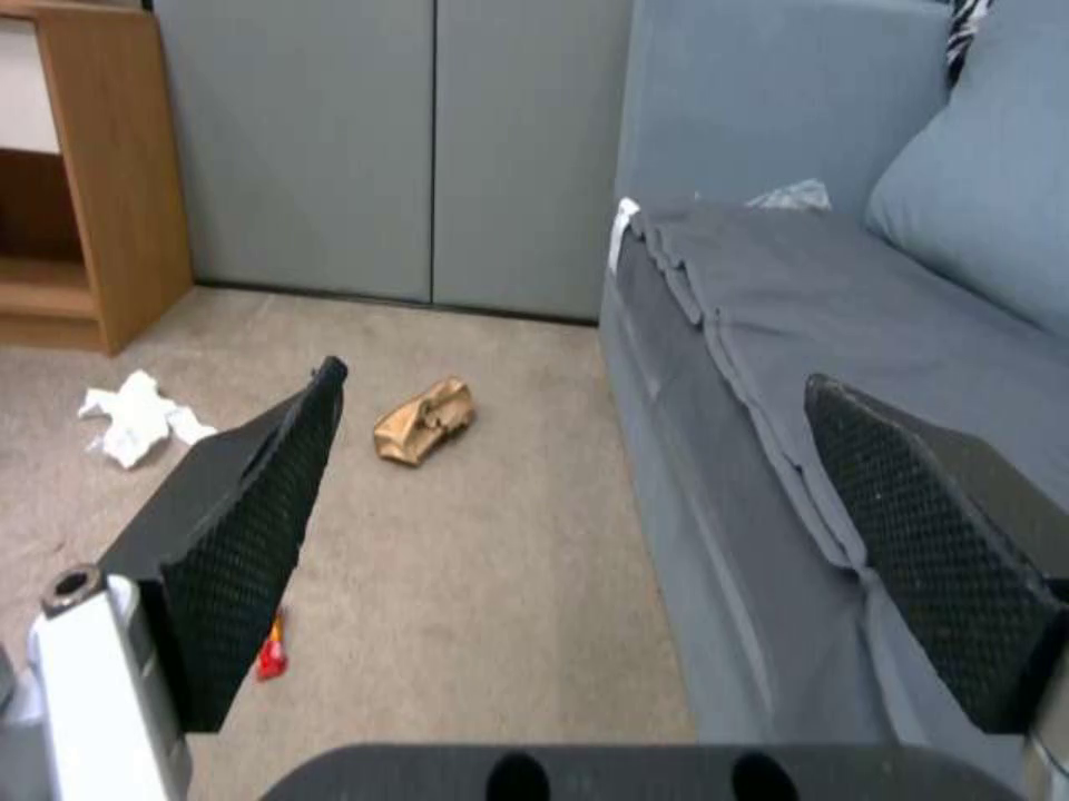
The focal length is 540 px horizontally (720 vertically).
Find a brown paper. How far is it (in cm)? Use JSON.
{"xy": [429, 418], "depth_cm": 87.0}
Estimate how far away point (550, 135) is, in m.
1.18
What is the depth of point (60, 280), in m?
1.03
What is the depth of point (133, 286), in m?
1.04
